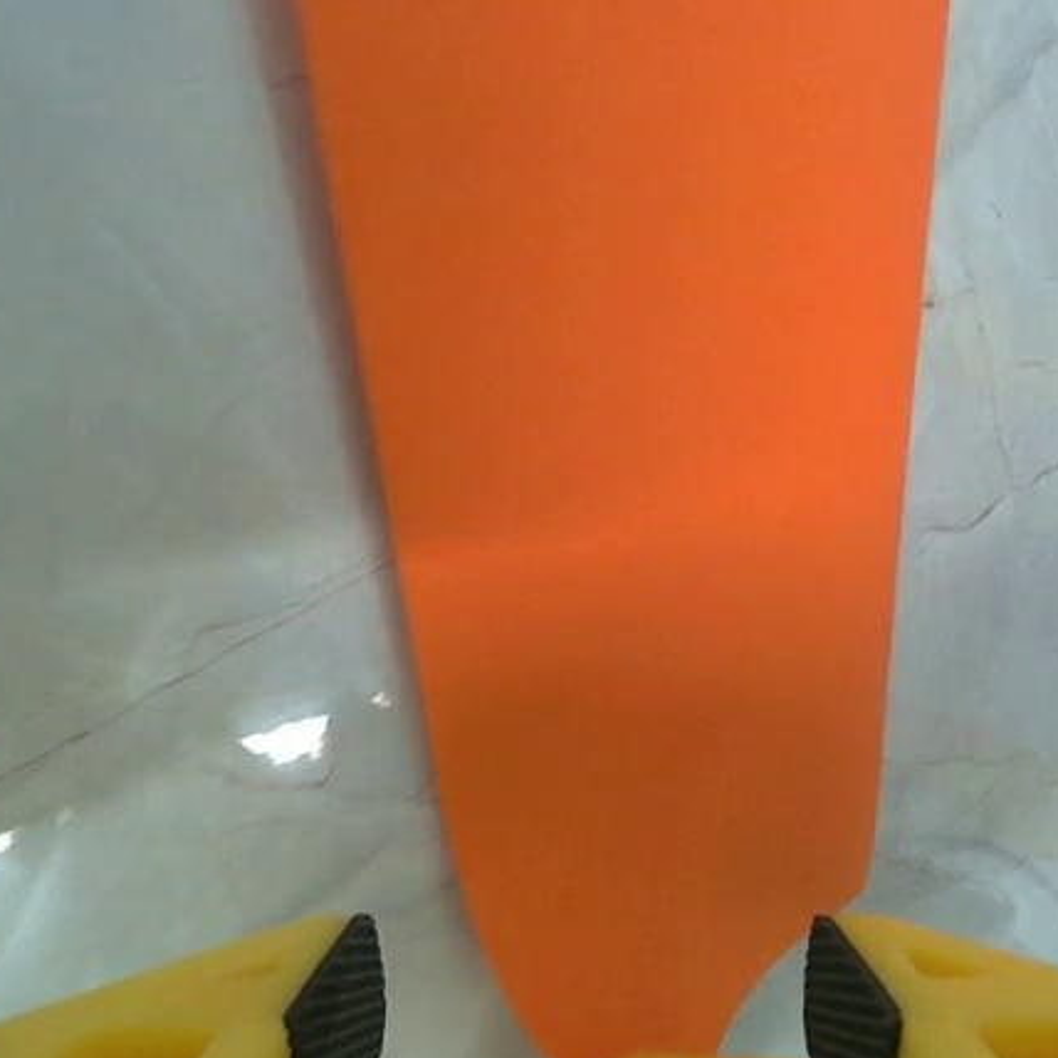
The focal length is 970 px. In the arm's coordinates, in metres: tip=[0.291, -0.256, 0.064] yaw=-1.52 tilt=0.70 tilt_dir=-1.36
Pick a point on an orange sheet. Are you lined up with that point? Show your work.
Orange sheet: pixel (634, 221)
Going straight down, the gripper lands at: (362, 774)
Error right in the picture ~ 0.042 m
Error up in the picture ~ 0.067 m
Picture right, in the arm's axes = (cos(yaw), sin(yaw)) = (cos(-1.52), sin(-1.52)) = (0.051, -0.999)
Picture up, in the arm's axes = (-sin(yaw), cos(yaw)) = (0.999, 0.051)
Move = error right * picture right + error up * picture up = 0.042 * (0.051, -0.999) + 0.067 * (0.999, 0.051) = (0.069, -0.039) m
Goal = tip + move = (0.291, -0.256) + (0.069, -0.039) = (0.360, -0.295) m
Length of the move = sqrt(0.069**2 + (-0.039)**2) = 0.079 m
Lined up (within 0.02 m)? 0.079 >= 0.02, so no
